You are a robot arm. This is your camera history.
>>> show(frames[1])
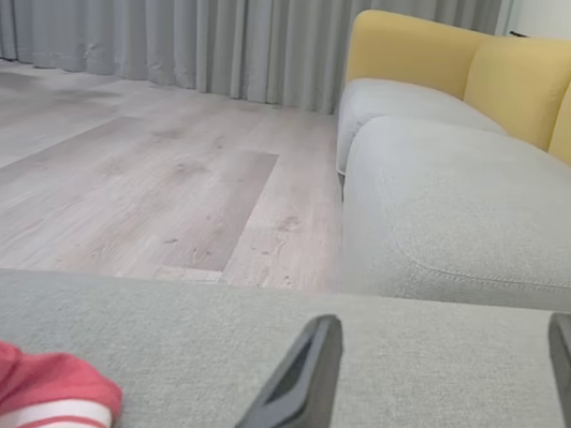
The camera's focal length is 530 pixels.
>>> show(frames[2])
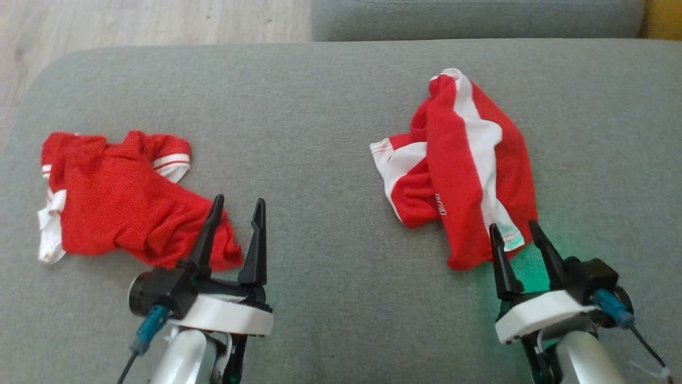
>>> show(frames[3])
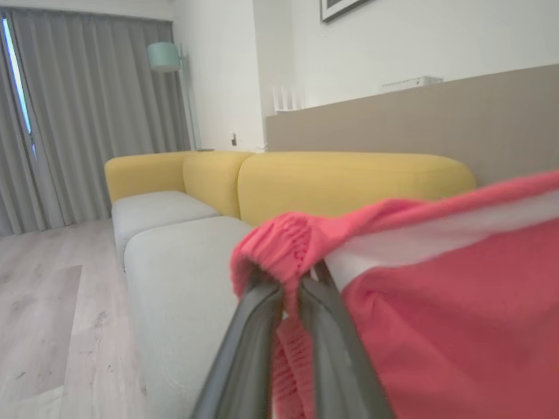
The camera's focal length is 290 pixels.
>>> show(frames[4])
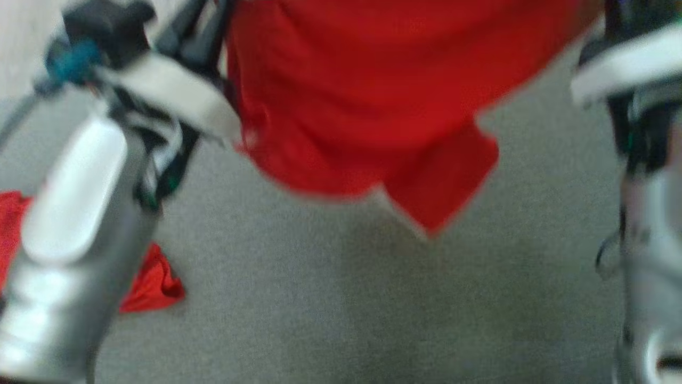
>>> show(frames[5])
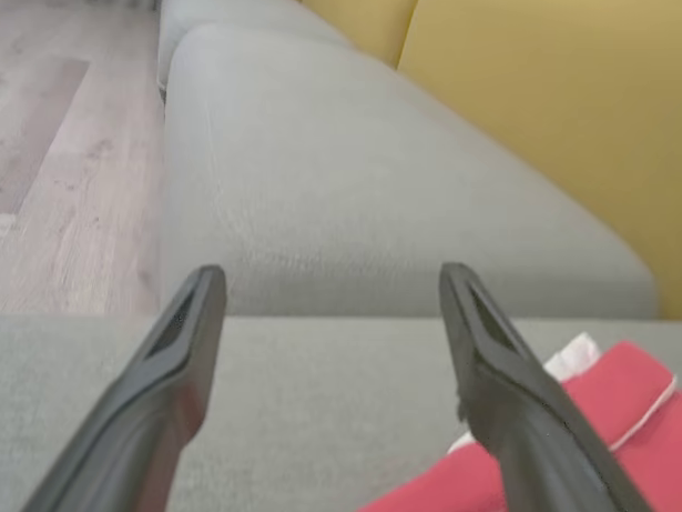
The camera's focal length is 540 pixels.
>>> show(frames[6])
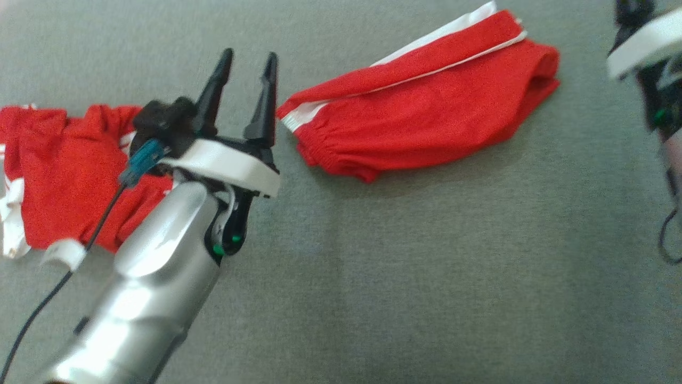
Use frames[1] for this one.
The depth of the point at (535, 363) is 0.32 meters.
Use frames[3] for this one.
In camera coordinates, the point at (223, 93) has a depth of 2.31 meters.
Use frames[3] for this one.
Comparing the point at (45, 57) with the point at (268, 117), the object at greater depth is the point at (45, 57).
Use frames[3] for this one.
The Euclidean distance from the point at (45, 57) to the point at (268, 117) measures 2.47 meters.
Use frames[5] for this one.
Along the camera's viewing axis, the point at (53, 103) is 1.53 meters out.
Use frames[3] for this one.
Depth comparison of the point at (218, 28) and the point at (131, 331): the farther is the point at (218, 28).
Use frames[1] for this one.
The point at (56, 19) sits 3.70 meters from the camera.
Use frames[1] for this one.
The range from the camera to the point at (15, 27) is 3.73 meters.
